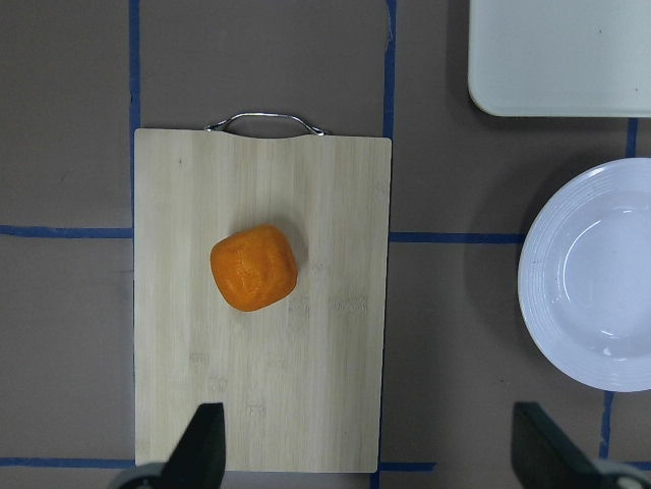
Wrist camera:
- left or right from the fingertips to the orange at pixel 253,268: Left.
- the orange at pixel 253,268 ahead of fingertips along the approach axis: 23.0 cm.
